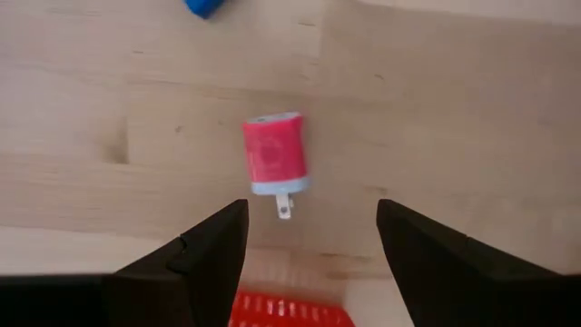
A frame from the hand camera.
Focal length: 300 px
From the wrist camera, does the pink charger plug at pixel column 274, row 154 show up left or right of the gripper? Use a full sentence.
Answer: The side of the gripper that the pink charger plug at pixel column 274, row 154 is on is the left.
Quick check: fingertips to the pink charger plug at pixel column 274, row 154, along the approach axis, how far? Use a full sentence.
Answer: The forward offset of the pink charger plug at pixel column 274, row 154 from the gripper's fingertips along the tool axis is 3.3 cm.
